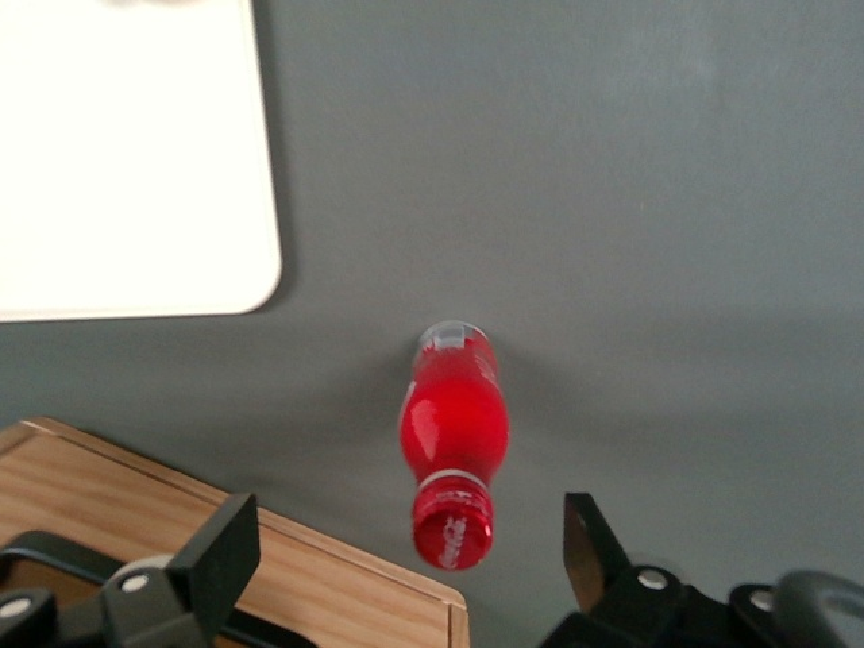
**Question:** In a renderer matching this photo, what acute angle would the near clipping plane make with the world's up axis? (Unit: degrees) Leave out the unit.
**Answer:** 77

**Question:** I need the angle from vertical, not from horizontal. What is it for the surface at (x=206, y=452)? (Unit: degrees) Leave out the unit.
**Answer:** 90

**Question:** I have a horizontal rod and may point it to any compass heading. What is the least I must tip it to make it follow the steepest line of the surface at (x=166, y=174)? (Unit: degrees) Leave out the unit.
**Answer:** 1

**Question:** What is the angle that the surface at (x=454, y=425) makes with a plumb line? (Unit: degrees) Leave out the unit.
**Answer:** 30

